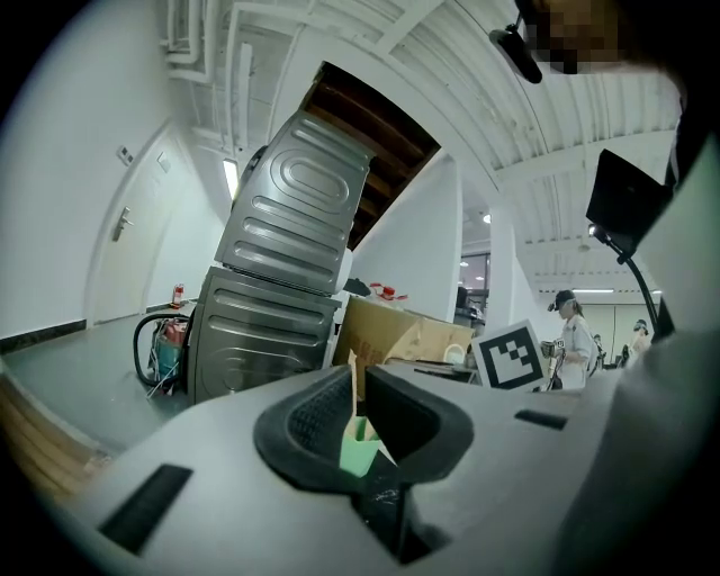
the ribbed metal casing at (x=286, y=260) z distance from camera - 0.597 meters
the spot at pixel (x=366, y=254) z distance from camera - 2.262 meters
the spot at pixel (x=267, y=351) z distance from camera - 0.557 meters
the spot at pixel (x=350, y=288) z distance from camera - 1.462 meters
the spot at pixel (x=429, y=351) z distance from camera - 0.630 meters
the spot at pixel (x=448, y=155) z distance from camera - 1.388 meters
